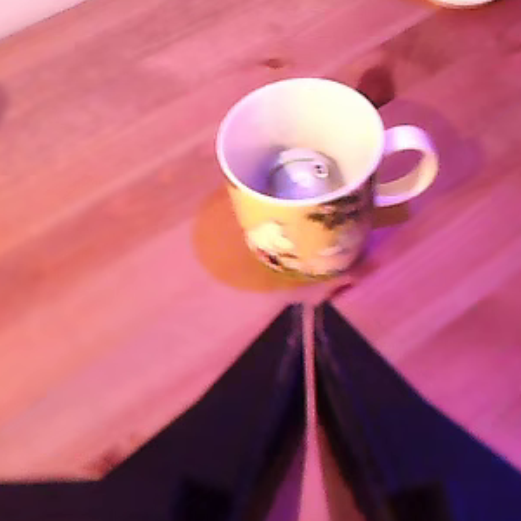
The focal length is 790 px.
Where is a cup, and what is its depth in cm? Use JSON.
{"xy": [304, 238], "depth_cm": 37.9}
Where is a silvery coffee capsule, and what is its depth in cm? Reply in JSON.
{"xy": [303, 174], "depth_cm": 42.1}
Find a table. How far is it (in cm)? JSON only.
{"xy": [63, 306], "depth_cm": 41.6}
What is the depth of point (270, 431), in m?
0.093
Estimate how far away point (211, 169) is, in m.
0.471
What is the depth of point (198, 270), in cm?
42.5
